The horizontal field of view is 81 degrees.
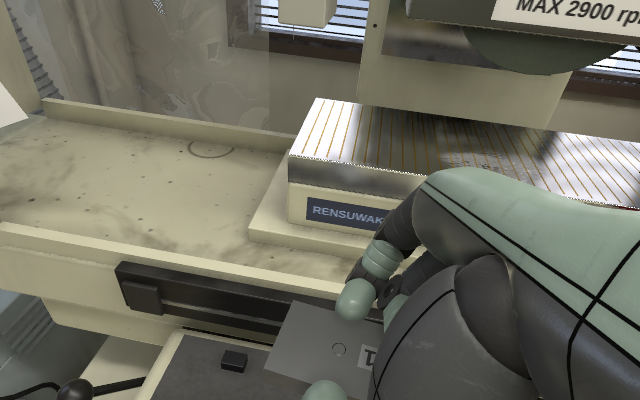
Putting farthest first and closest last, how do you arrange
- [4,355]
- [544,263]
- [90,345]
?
1. [90,345]
2. [4,355]
3. [544,263]

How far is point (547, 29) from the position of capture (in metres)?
0.290

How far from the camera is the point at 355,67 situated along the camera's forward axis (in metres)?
1.125

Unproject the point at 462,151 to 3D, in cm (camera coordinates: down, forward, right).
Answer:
(-5.0, 38.9, 14.7)

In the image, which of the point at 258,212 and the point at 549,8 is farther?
the point at 258,212

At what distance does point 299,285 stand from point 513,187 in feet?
0.855

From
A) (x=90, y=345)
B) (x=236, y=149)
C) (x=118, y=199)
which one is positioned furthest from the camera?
(x=90, y=345)

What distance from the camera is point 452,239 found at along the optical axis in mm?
111

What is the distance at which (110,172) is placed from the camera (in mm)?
495

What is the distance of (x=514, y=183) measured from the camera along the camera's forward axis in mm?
109

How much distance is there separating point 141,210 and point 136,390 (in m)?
0.300

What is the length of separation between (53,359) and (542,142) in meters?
1.056

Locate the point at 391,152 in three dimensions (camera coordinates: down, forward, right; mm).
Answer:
(-47, 375, 71)

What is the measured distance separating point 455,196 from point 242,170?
1.423 ft

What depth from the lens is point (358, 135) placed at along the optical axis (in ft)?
1.311

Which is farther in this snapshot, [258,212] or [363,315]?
[258,212]

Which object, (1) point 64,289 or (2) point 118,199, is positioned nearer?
(1) point 64,289

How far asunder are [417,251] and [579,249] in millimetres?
326

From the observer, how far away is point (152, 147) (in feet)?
1.817

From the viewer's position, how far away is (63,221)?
413 millimetres

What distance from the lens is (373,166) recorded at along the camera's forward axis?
0.350 metres

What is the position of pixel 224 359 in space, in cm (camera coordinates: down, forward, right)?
(14.9, 35.3, -8.9)

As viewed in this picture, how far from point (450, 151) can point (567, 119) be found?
0.953 meters
